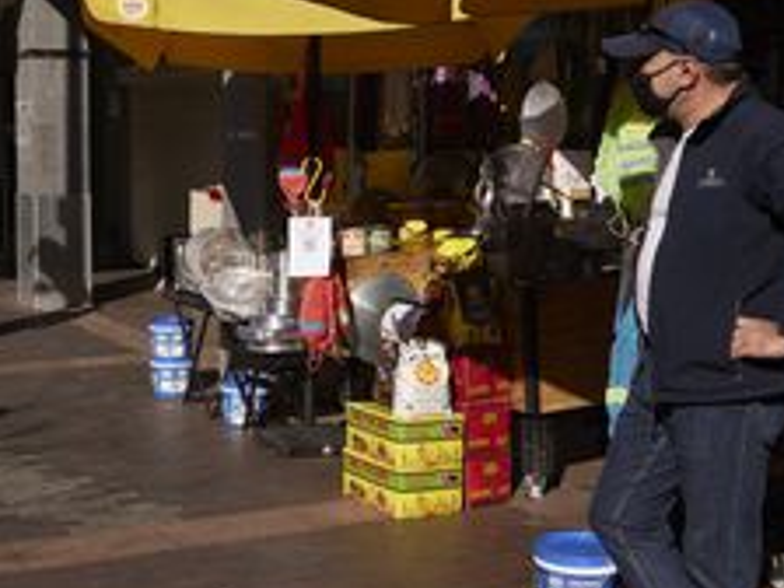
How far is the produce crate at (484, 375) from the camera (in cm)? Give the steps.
Endpoints: (451, 379), (510, 379)
Actual size ≈ 26.2 cm
Size in the image = 510 - 451 = 59 px
Focal length ≈ 1390 px
Distance = focal length * actual size / size in the image = 1390 * 26.2 / 59 = 617.3 cm
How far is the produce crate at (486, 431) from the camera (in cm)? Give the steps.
Endpoints: (486, 401), (486, 451)
Actual size ≈ 22.1 cm
Size in the image = 451 - 401 = 50 px
Distance = focal length * actual size / size in the image = 1390 * 22.1 / 50 = 614.4 cm
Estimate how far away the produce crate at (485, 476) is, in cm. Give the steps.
Endpoints: (487, 451), (487, 504)
Actual size ≈ 23.6 cm
Size in the image = 504 - 451 = 53 px
Distance = focal length * actual size / size in the image = 1390 * 23.6 / 53 = 618.9 cm
